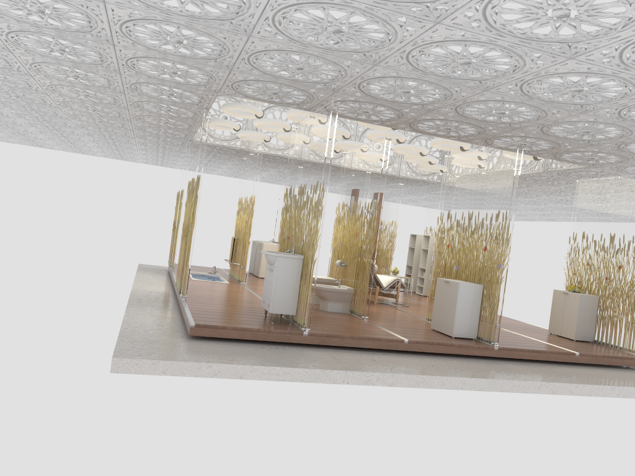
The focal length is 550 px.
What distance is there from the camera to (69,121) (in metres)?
11.3

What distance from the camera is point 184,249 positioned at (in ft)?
26.0

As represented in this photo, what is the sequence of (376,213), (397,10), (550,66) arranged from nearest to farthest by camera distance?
(397,10), (550,66), (376,213)

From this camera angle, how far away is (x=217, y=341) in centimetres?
587

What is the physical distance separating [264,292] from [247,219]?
4.01 metres

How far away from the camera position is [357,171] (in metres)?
8.72

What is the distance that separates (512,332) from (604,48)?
5.25 meters

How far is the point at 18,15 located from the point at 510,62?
4586mm

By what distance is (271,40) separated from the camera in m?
5.00

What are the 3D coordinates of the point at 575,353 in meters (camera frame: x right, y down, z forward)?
(3.39, 1.52, 7.24)

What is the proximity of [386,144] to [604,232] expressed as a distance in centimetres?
378

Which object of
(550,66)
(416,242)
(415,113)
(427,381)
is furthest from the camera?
(416,242)

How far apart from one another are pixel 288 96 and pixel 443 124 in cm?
213

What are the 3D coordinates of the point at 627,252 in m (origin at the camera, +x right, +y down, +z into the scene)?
(4.60, 0.22, 8.14)

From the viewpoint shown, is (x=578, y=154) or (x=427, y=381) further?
(x=578, y=154)

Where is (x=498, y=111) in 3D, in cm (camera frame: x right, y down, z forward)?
(211, -147, 639)

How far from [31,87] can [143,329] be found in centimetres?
480

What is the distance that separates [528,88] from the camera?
17.8ft

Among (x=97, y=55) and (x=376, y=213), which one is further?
(x=376, y=213)

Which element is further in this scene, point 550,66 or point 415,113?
point 415,113

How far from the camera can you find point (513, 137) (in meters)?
7.60

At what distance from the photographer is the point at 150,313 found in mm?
7032

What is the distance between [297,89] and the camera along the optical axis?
6569 millimetres
